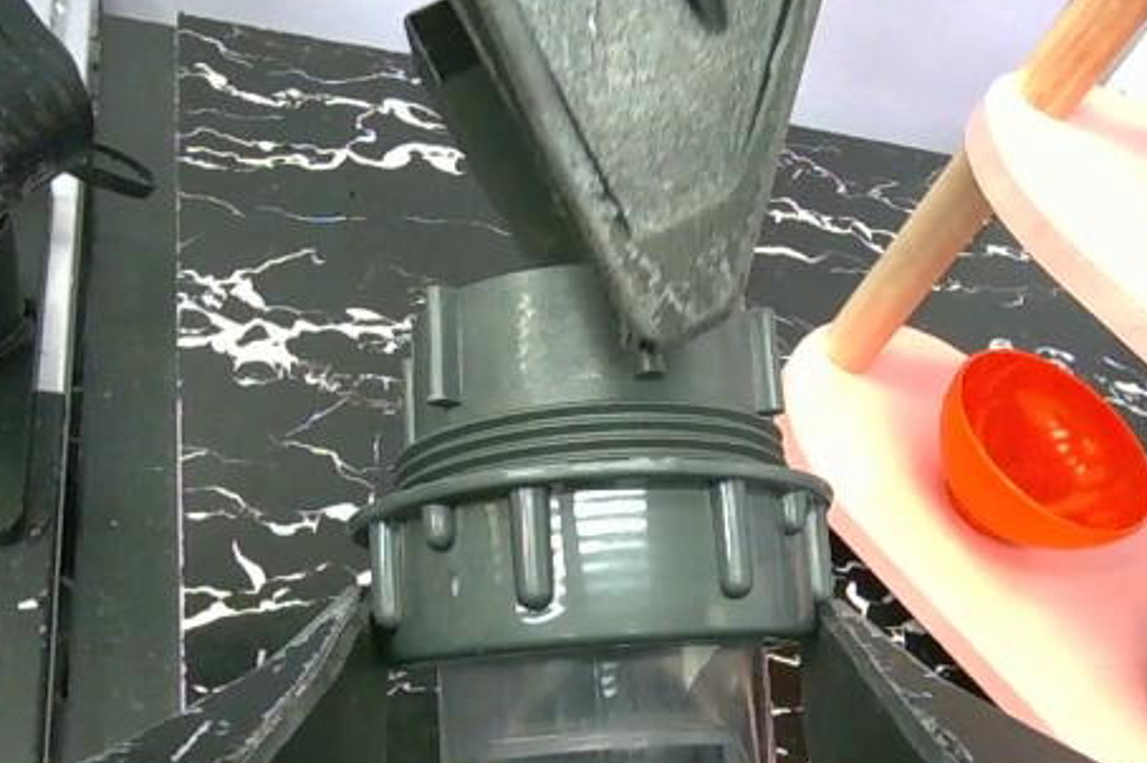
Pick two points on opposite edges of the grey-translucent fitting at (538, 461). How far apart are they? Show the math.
Physical size: about 5.0 cm
Edges: (396, 472), (779, 443)
Size in the image = sqrt((779 - 396)^2 + (472 - 443)^2) = 384 px
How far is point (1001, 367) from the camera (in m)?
0.496
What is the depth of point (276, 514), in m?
0.400
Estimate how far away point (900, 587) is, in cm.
47.3
